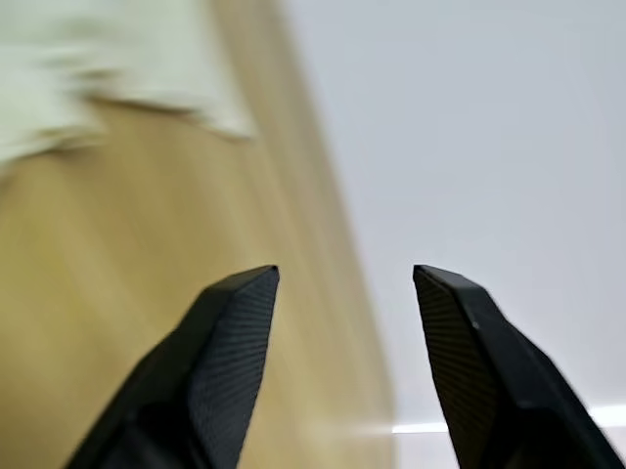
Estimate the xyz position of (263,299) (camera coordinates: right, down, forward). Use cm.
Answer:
(-1.6, 1.4, 8.8)

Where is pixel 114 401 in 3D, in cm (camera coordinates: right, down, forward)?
(-3.6, 2.7, 5.3)

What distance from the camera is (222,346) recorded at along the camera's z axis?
0.062m

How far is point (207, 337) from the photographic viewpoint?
2.36 inches

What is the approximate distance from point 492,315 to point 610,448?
0.028 meters

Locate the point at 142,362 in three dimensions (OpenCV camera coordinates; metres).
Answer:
(-0.034, 0.022, 0.058)

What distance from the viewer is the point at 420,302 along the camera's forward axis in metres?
0.095

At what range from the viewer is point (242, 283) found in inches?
3.04

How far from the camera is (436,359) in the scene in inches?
3.19

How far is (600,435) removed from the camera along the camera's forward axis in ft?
0.165

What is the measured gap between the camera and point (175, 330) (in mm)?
62

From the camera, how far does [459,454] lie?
0.223 feet

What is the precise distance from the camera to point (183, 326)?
0.207 feet

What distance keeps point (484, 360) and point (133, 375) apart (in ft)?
0.224
